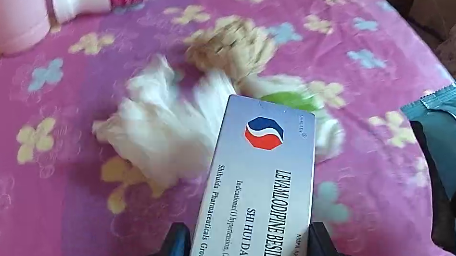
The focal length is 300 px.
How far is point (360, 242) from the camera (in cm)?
17.6
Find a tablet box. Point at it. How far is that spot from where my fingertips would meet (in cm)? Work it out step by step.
Where the fingertips would meet: at (244, 231), depth: about 13.1 cm
Tablet box: at (255, 233), depth: about 11.1 cm
Ahead = object depth - fingertip depth = 11.1 - 13.1 = -2.0 cm
Right of the fingertips: about 0.4 cm
Down from the fingertips: about -0.4 cm
Total distance = sqrt(ahead^2 + right^2 + down^2) = sqrt((-2.0)^2 + 0.4^2 + (-0.4)^2) = 2.1 cm
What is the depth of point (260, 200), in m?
0.118
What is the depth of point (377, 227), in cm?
18.4
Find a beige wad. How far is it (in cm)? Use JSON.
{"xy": [231, 46], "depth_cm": 21.1}
